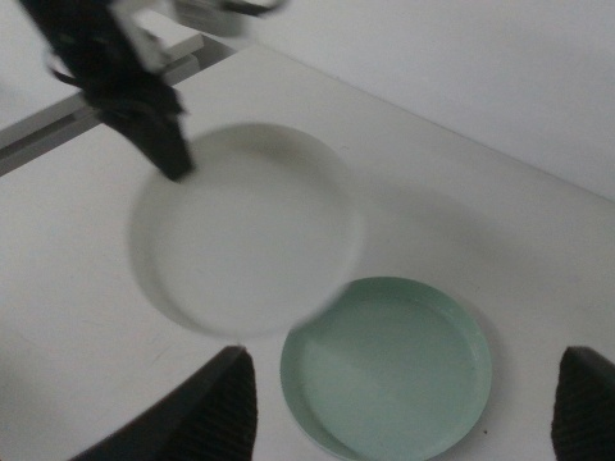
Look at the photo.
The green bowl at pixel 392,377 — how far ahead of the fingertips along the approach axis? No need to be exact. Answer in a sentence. The approach-axis offset between the TCP and the green bowl at pixel 392,377 is 33 centimeters.
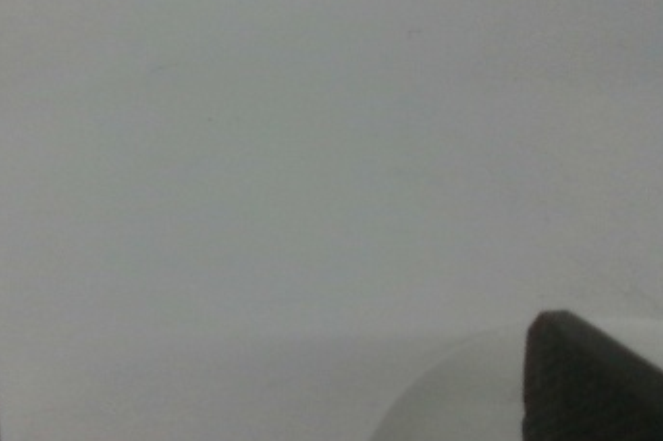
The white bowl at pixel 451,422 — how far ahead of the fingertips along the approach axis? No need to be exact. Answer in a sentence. The approach-axis offset between the TCP and the white bowl at pixel 451,422 is 12 centimeters.
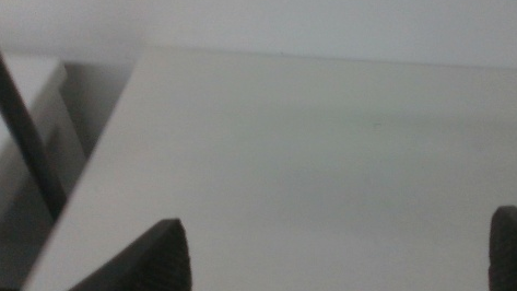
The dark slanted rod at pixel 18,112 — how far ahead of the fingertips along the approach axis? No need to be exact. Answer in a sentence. The approach-axis offset between the TCP and the dark slanted rod at pixel 18,112 is 27 centimeters.
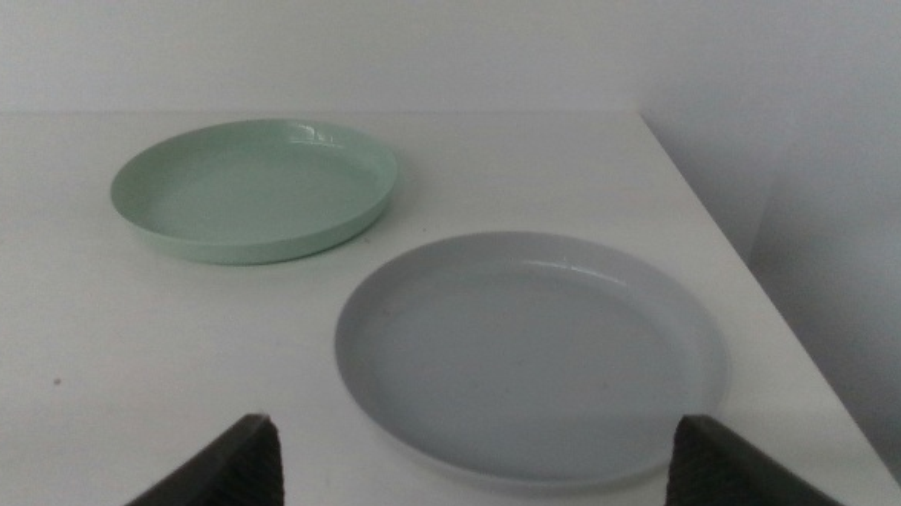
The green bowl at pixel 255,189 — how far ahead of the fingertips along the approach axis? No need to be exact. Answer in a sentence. The approach-axis offset between the TCP and the green bowl at pixel 255,189 is 38 centimeters.
